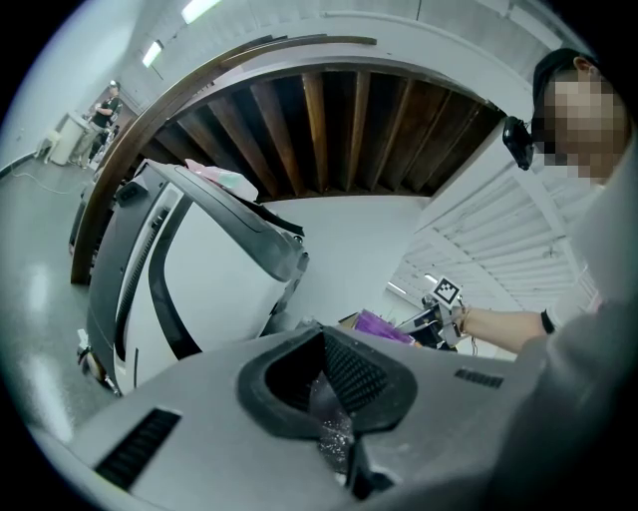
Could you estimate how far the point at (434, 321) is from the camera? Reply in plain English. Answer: From the viewpoint of this photo, the point at (434, 321) is 28.4 cm away.
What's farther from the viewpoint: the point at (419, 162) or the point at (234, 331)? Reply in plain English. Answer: Seen from the camera, of the point at (419, 162) and the point at (234, 331) the further one is the point at (419, 162).
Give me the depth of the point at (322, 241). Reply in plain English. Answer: From where the picture was taken, the point at (322, 241) is about 155.5 cm away.
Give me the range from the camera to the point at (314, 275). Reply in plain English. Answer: Along the camera's viewing axis, the point at (314, 275) is 149.9 cm out.
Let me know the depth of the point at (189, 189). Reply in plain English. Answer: From the look of it, the point at (189, 189) is 27.4 cm from the camera.
